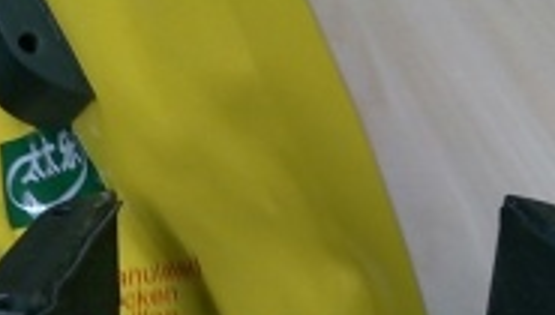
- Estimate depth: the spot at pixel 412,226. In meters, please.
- I'd estimate 0.281 m.
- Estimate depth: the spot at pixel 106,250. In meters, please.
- I'd estimate 0.091 m.
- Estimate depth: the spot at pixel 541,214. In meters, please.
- I'd estimate 0.093 m.
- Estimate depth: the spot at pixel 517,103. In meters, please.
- I'd estimate 0.314 m.
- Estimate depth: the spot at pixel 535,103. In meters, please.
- I'd estimate 0.314 m.
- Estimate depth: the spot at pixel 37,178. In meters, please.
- I'd estimate 0.149 m.
